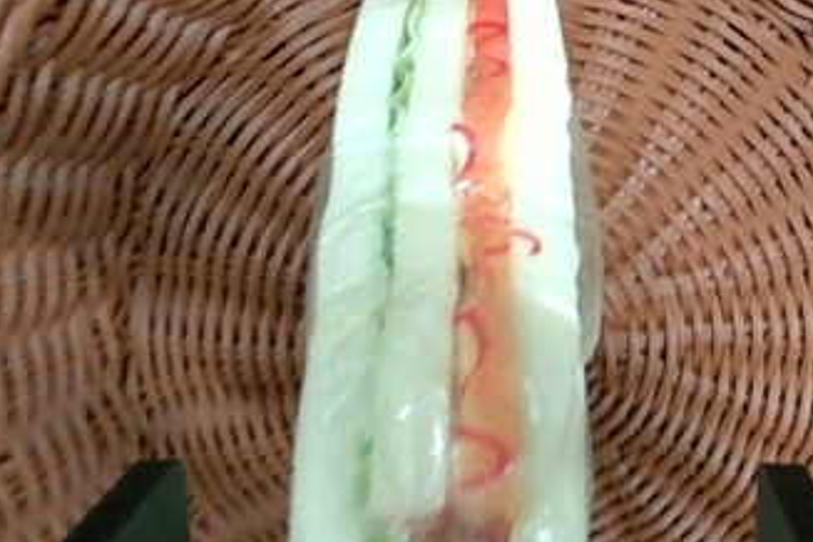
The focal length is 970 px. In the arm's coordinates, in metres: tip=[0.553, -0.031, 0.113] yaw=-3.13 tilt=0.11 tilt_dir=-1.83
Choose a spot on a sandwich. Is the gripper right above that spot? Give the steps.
Sandwich: pixel (458, 304)
Spot straight below the gripper: (479, 477)
Offset right in the image ≈ -0.004 m
Offset up in the image ≈ 0.028 m
Image right, in the arm's axes = (cos(yaw), sin(yaw)) = (cos(-3.13), sin(-3.13)) = (-1.000, -0.012)
Image up, in the arm's axes = (-sin(yaw), cos(yaw)) = (0.012, -1.000)
Move = offset right × image right + offset up × image up = -0.004 × (-1.000, -0.012) + 0.028 × (0.012, -1.000) = (0.004, -0.028) m
Target = tip + move = (0.553, -0.031) + (0.004, -0.028) = (0.557, -0.059) m
Distance to move = √(0.004² + (-0.028)²) = 0.028 m
Lined up (within 0.02 m)? 0.028 ≥ 0.02, so no
